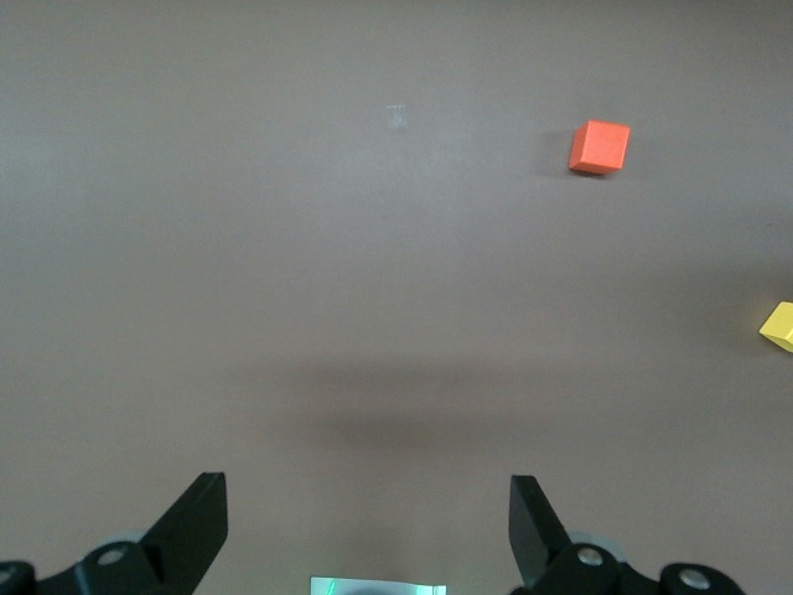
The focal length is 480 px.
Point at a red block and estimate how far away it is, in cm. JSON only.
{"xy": [599, 141], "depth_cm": 54.9}
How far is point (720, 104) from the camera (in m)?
0.585
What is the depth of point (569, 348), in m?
0.634
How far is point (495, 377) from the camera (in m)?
0.644
